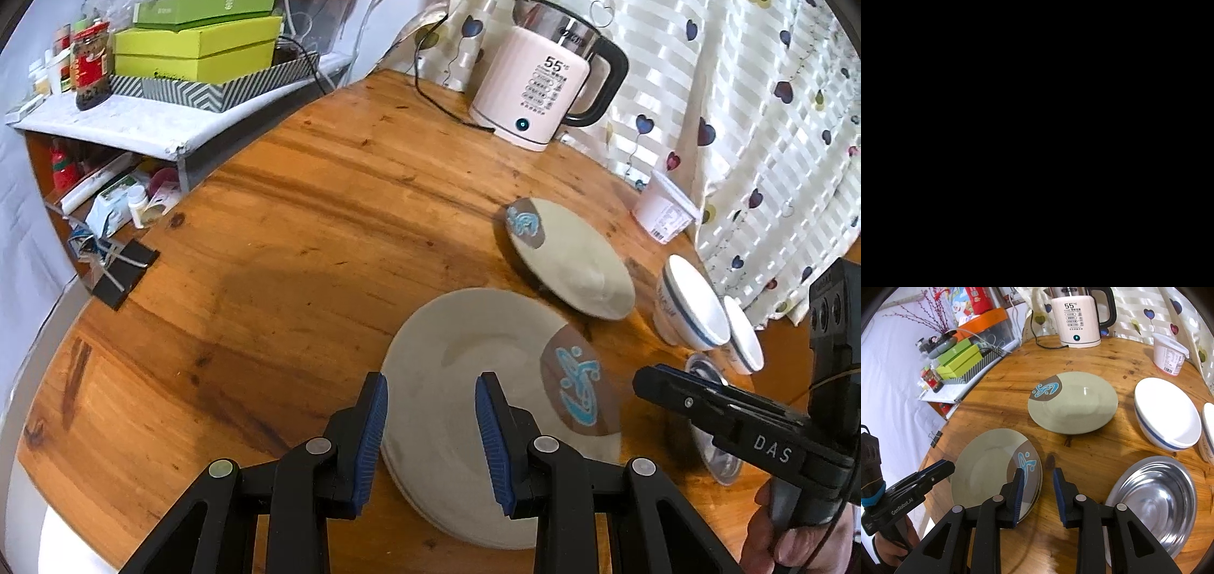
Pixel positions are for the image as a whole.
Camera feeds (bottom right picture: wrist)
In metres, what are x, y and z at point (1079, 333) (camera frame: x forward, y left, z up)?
(0.303, -0.127, 0.307)

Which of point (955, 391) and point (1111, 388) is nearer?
point (1111, 388)

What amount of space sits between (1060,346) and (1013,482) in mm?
429

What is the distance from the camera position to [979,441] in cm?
21.3

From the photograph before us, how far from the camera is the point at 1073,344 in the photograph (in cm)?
34.3

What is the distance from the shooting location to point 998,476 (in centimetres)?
18.6

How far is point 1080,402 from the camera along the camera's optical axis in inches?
8.34

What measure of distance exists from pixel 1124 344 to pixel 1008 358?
425 millimetres

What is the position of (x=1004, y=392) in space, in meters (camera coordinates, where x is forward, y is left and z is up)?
(0.303, 0.078, 0.104)

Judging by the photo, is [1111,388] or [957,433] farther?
[957,433]

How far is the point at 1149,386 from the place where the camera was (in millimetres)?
128

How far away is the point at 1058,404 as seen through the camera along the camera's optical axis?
8.72 inches

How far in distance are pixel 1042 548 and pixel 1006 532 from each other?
0.052m

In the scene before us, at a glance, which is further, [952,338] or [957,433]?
[952,338]

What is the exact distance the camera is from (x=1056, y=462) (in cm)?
17.8

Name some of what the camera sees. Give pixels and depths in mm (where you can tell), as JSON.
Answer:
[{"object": "steel bowl", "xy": [1152, 499]}, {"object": "sage-green plate", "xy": [986, 463], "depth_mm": 201}, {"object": "white tub", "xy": [1169, 353]}, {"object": "kettle", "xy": [1075, 320]}, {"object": "blue band", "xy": [884, 495]}]

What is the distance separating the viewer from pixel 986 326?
0.414 meters

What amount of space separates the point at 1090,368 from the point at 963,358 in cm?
45.8
